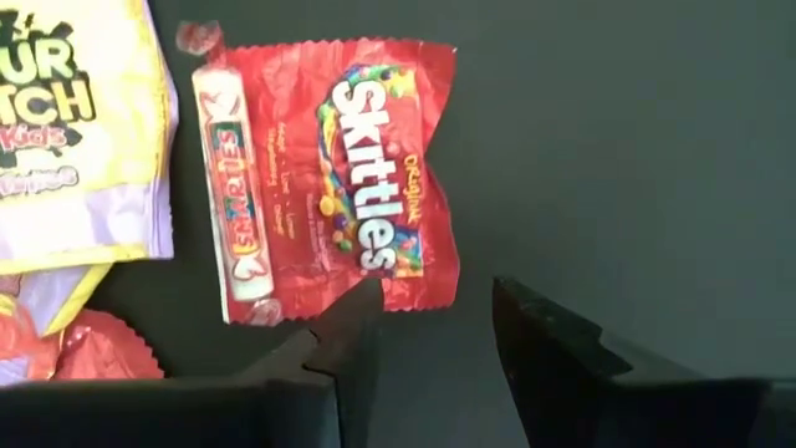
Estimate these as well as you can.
Query: Turn this photo 90° to the right: does the yellow Sour Patch packet located at [87, 88] end up above or below the red packet located at [346, 98]?
Result: above
Query: Sliding the yellow Sour Patch packet located at [87, 88] toward the red packet located at [346, 98]? Push it left or right, as the camera sees it?
Result: right
